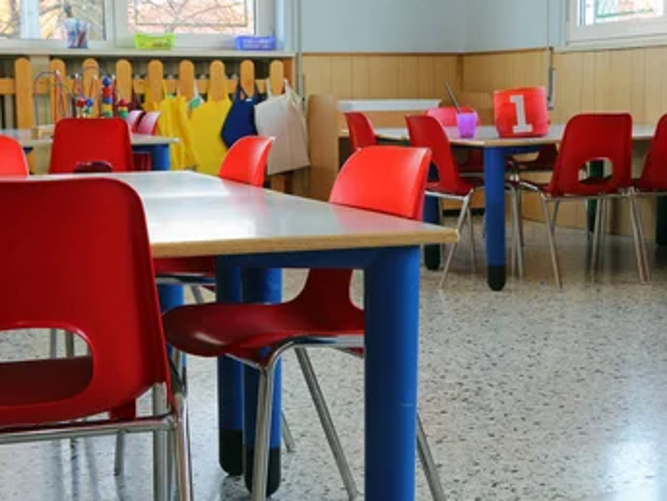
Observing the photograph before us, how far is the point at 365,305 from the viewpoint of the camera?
1.91m

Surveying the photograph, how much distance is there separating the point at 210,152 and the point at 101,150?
9.88ft

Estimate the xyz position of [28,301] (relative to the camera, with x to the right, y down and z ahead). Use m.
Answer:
(-0.39, 0.07, 1.61)

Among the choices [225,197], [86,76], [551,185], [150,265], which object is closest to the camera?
[150,265]

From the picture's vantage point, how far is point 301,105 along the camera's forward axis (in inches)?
308

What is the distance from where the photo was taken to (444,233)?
1.88 meters

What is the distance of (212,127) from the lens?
745 centimetres

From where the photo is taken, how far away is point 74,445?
9.82 feet

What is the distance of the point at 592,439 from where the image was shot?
2.98 metres

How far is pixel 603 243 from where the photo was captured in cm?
668

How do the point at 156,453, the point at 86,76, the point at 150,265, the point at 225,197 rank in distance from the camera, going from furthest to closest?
the point at 86,76, the point at 225,197, the point at 156,453, the point at 150,265

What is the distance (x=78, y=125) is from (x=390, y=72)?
4.25 m

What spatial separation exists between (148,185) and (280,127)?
4.85 meters

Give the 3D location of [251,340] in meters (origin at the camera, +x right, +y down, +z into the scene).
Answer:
(-0.14, 0.16, 2.14)

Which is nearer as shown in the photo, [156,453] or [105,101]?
[156,453]

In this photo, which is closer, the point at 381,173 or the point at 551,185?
the point at 381,173

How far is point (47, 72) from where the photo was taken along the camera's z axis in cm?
724

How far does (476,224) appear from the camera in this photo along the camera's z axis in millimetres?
7694

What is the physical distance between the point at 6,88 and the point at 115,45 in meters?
0.79

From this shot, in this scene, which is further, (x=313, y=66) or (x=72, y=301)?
(x=313, y=66)

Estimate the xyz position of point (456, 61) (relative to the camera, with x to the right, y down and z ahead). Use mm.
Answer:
(852, -1307, 8574)

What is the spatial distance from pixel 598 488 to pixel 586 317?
2006 mm

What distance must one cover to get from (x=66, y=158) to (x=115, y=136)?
0.19m
